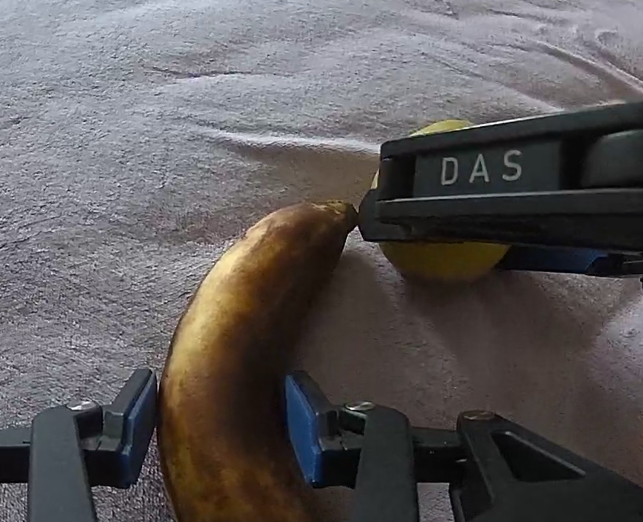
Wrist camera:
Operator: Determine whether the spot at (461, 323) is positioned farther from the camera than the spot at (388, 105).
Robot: No.
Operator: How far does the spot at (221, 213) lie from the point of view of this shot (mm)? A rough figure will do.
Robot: ~223 mm.
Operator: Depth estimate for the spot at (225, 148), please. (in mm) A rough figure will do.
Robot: ~245 mm.
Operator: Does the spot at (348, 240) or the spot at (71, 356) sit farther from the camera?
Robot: The spot at (348, 240).
